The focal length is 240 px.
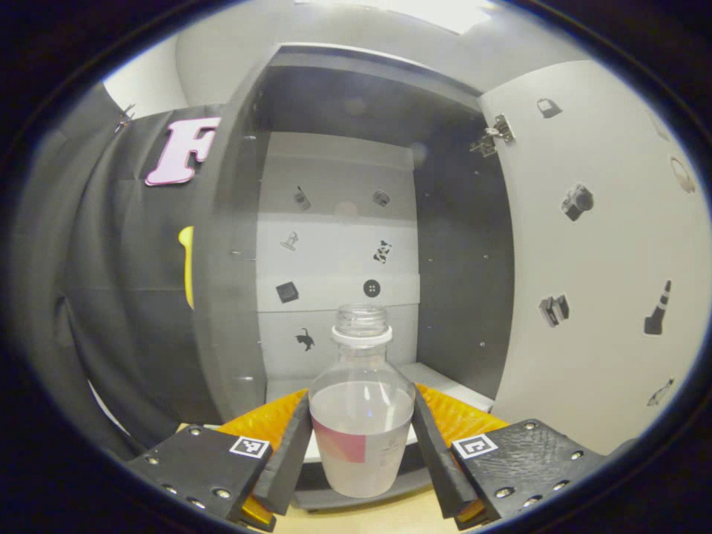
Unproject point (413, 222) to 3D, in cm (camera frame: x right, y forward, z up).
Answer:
(13.6, 54.1, 12.1)

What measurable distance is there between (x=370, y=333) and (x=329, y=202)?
1.394 feet

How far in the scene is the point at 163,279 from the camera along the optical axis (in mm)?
504

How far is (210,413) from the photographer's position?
492mm

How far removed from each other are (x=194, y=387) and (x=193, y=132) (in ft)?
3.163

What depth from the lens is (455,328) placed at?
1.325 ft

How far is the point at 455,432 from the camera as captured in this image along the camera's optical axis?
76 millimetres

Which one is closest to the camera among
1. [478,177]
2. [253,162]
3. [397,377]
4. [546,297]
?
[397,377]

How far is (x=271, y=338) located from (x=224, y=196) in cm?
35.0

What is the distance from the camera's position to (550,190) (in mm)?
204

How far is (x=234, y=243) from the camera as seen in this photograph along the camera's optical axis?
0.233 meters

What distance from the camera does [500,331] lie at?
299 mm

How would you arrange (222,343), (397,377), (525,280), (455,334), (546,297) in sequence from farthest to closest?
(455,334), (525,280), (546,297), (222,343), (397,377)

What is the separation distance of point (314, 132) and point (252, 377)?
564 mm

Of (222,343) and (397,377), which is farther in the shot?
(222,343)

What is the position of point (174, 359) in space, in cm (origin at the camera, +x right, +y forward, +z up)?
(-52.2, 47.9, -29.5)

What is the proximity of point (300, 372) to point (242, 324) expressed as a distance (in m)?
0.256

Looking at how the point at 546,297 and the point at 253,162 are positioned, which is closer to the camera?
the point at 546,297

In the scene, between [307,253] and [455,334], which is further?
[307,253]

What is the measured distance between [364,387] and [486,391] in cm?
33.9

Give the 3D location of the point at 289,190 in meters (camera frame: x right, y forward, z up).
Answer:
(-0.139, 0.459, 0.181)

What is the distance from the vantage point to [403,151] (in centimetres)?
54.7

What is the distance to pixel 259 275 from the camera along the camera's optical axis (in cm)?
42.9
